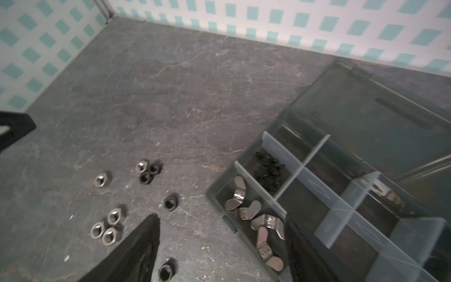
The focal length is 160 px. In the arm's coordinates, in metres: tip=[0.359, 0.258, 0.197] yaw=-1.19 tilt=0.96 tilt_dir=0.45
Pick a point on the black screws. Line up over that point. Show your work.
Black screws: pixel (268, 168)
Spot straight below the gripper: (232, 227)
Error right in the image ≈ 0.064 m
Error up in the image ≈ 0.084 m
Image right, in the arm's axes = (cos(yaw), sin(yaw)) = (cos(-1.19), sin(-1.19)) = (0.372, -0.928)
Image up, in the arm's axes = (-sin(yaw), cos(yaw)) = (0.928, 0.372)
Move = error right × image right + error up × image up = 0.064 × (0.372, -0.928) + 0.084 × (0.928, 0.372) = (0.102, -0.028) m
Goal = tip + move = (0.359, 0.258) + (0.102, -0.028) = (0.461, 0.230) m
Length of the move = √(0.102² + (-0.028)²) = 0.106 m
Already lined up (within 0.02 m)? 0.106 ≥ 0.02, so no
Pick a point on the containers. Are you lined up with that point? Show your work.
Containers: pixel (315, 151)
Spot straight below the gripper: (232, 227)
Error right in the image ≈ 0.124 m
Error up in the image ≈ 0.091 m
Image right, in the arm's axes = (cos(yaw), sin(yaw)) = (cos(-1.19), sin(-1.19)) = (0.372, -0.928)
Image up, in the arm's axes = (-sin(yaw), cos(yaw)) = (0.928, 0.372)
Move = error right × image right + error up × image up = 0.124 × (0.372, -0.928) + 0.091 × (0.928, 0.372) = (0.131, -0.081) m
Goal = tip + move = (0.359, 0.258) + (0.131, -0.081) = (0.490, 0.177) m
Length of the move = √(0.131² + (-0.081)²) = 0.154 m
Lined up (within 0.02 m)? 0.154 ≥ 0.02, so no
